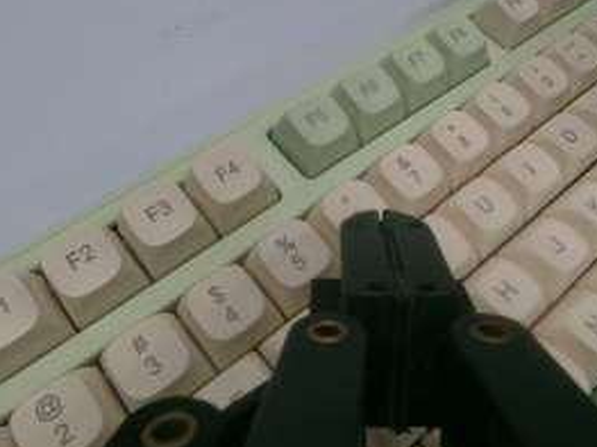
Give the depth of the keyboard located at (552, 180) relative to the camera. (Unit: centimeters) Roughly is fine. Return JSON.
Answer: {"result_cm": 13}
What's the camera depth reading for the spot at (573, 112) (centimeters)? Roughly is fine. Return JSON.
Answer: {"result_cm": 14}
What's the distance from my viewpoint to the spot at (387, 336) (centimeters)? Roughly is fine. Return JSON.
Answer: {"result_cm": 8}
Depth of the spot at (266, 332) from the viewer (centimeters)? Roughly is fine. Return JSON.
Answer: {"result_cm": 11}
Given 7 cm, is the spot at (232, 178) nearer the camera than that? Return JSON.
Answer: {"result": false}
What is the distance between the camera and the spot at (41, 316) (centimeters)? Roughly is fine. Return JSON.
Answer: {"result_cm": 11}
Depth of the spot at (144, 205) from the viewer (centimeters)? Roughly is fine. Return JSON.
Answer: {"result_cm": 12}
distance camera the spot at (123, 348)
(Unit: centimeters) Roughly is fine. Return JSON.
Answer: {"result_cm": 10}
